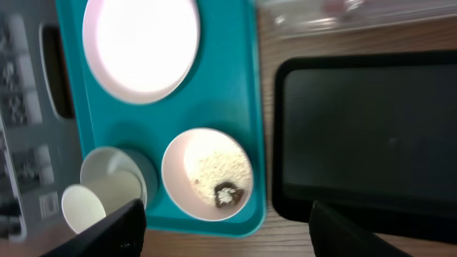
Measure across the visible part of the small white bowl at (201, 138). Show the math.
Real size ≈ 12.1 cm
Edge pixels: (173, 140), (242, 208)
Size in pixels = √((242 − 173)² + (208 − 140)²) = 97 px
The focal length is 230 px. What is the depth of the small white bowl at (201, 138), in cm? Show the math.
Distance = focal length × real size / size in pixels = 230 × 12.1 / 97 = 28.7 cm
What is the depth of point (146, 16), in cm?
32.4
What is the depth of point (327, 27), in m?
0.264
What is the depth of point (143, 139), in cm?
36.3
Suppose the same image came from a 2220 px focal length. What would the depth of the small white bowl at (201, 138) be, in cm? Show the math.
Distance = focal length × real size / size in pixels = 2220 × 12.1 / 97 = 276.9 cm
